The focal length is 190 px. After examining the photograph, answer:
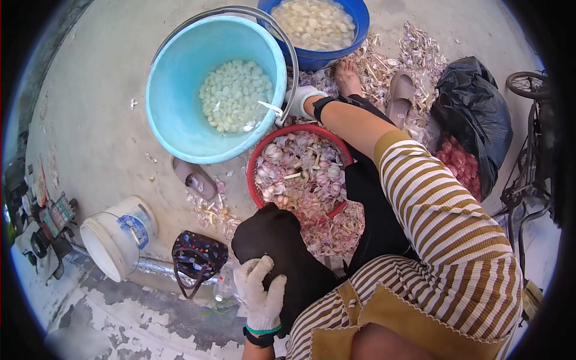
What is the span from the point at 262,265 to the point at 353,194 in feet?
0.86

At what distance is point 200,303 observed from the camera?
806 millimetres

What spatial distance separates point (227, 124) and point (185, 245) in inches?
20.56

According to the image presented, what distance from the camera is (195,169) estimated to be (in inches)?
25.12

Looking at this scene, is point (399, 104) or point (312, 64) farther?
point (399, 104)

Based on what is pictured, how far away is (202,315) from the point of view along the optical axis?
71.2 cm

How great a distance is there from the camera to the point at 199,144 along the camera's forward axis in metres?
0.44

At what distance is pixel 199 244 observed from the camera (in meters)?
0.68

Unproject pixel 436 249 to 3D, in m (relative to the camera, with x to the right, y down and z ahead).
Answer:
(0.137, 0.060, 0.115)

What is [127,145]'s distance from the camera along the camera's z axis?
635 millimetres

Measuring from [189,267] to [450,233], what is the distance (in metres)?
0.88

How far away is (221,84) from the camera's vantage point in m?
0.50

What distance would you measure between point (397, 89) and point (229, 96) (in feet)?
1.87

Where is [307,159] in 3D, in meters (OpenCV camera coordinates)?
(0.075, -0.074, 0.586)

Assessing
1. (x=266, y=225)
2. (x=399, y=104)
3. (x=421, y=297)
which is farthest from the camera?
(x=399, y=104)

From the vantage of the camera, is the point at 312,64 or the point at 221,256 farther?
the point at 221,256

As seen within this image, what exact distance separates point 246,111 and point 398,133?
0.46 m

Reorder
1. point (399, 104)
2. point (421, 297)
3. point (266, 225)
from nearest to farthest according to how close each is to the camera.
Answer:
point (421, 297) → point (266, 225) → point (399, 104)

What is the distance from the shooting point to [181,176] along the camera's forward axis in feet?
2.00

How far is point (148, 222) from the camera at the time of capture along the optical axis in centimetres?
67.6

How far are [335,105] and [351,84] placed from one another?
0.887ft

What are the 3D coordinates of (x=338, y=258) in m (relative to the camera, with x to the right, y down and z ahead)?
(0.250, 0.350, 0.771)
